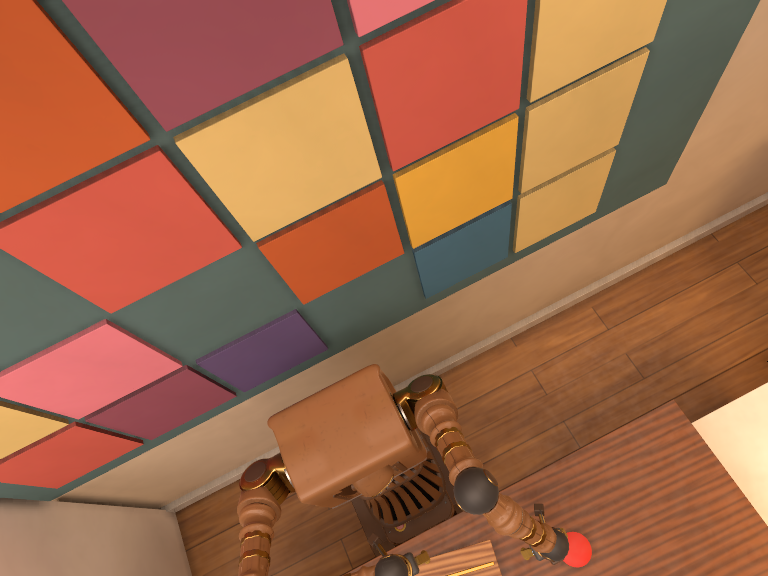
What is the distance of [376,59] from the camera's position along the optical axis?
87.7 cm

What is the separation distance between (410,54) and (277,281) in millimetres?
623

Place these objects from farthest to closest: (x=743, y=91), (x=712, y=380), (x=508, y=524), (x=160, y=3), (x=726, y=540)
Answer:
(x=712, y=380)
(x=743, y=91)
(x=726, y=540)
(x=508, y=524)
(x=160, y=3)

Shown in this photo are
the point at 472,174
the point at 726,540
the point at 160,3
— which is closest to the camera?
the point at 160,3

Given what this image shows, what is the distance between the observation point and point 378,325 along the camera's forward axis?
5.865ft

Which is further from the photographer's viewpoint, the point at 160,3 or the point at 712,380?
the point at 712,380

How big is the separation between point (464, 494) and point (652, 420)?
2.716 feet

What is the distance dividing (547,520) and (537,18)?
4.319 ft

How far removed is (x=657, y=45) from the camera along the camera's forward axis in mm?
1201

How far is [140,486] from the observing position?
2157 mm

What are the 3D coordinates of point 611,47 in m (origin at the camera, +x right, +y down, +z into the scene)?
(0.459, -0.486, 1.114)

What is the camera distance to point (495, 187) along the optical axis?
1.367 metres

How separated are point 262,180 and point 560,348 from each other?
1.947m

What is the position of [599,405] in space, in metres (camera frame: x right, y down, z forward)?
(0.951, 0.519, 2.434)

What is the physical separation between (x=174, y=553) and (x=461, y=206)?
201.3cm

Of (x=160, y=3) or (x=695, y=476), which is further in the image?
(x=695, y=476)

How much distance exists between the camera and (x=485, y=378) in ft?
8.422

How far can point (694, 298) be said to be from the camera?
2554 mm

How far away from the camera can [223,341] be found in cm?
143.0

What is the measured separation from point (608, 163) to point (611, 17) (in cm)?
55.2

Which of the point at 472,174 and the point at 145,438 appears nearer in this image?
the point at 472,174

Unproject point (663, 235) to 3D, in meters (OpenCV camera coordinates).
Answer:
(1.247, -0.234, 2.461)

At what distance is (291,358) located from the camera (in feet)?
5.468
